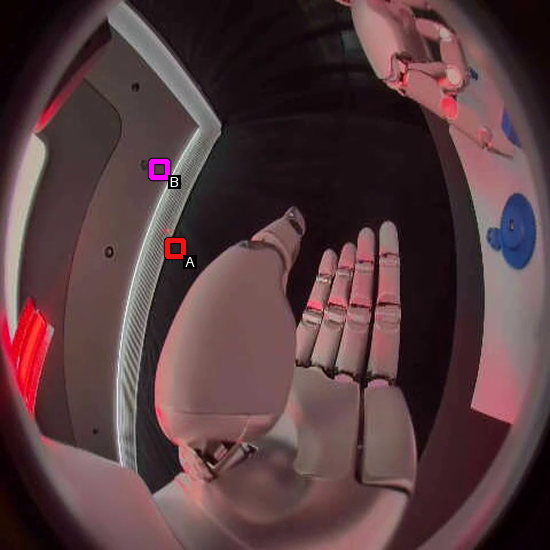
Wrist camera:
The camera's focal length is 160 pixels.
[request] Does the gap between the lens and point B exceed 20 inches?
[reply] yes
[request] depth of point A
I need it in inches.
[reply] 40.9
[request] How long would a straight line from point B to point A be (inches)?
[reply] 24.3
